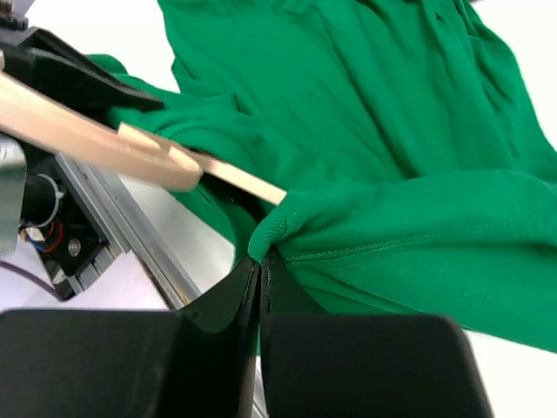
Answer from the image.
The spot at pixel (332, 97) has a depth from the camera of thirty-one centimetres.
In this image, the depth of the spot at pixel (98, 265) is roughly forty-one centimetres.
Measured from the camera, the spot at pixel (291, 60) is thirty-three centimetres away.
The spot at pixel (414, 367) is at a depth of three centimetres.
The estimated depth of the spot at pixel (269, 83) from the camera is thirty-four centimetres.
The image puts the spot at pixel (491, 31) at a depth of twenty-seven centimetres.
